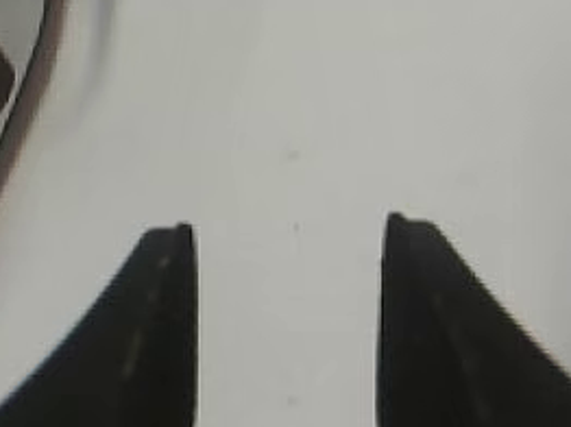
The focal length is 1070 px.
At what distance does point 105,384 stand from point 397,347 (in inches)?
1.24

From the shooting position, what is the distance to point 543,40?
39.1 cm

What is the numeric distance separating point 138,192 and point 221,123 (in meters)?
0.043

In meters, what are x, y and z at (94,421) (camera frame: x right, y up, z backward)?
(-0.014, -0.015, -0.082)

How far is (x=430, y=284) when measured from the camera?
10.2 centimetres

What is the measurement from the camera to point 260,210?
1.327 feet

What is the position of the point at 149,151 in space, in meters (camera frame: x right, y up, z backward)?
(-0.056, 0.026, -0.440)

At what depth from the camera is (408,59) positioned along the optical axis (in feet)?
1.353

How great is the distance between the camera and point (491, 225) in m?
0.365

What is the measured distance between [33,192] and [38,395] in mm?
378

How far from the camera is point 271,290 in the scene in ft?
1.265

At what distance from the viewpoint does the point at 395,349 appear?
108mm

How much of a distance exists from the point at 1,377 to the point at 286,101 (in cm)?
15.0

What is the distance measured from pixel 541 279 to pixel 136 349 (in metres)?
0.274

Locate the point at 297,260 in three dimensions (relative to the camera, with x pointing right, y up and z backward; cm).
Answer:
(0.4, -1.7, -38.8)

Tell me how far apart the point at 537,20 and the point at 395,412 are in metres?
0.313

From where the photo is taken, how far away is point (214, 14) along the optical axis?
466mm

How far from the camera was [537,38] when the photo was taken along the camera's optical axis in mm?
393
